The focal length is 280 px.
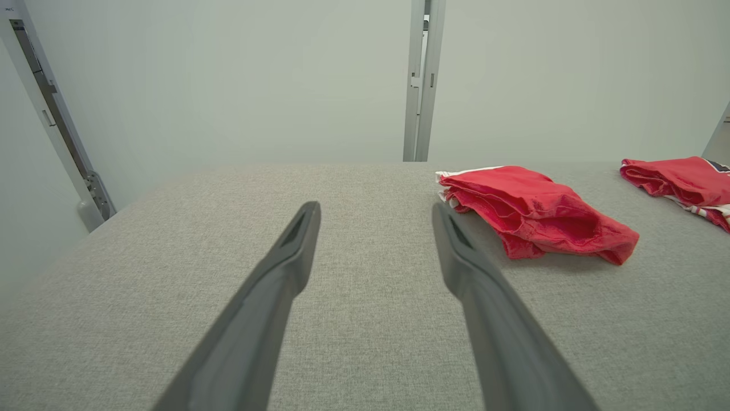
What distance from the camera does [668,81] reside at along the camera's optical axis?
0.76 m

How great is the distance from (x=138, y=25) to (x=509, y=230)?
3.105 ft

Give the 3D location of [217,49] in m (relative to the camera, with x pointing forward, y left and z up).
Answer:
(0.708, 0.382, 0.380)

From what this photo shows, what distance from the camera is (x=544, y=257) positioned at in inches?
11.58

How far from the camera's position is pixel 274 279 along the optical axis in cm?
7.1

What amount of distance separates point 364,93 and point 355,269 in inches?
23.83

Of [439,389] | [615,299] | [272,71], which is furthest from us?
[272,71]

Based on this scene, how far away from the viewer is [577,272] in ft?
0.91

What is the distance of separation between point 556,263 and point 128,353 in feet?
1.32

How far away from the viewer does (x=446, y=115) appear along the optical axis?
31.56 inches

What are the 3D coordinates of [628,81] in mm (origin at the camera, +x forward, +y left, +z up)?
(757, -755, 328)

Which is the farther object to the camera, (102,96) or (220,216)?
(102,96)

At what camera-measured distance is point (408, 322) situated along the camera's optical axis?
0.24m

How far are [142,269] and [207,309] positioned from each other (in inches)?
4.26

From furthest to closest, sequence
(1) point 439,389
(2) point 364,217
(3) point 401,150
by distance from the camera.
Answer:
(3) point 401,150
(2) point 364,217
(1) point 439,389

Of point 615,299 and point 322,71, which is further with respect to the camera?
point 322,71

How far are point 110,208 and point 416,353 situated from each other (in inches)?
45.50

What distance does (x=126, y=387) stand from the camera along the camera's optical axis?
7.64 inches

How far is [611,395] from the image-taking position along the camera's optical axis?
19.1 cm

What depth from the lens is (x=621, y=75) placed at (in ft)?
2.46

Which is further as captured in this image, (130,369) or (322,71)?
(322,71)

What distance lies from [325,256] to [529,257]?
0.21m

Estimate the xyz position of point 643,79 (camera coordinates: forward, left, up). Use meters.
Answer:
(0.754, -0.797, 0.334)
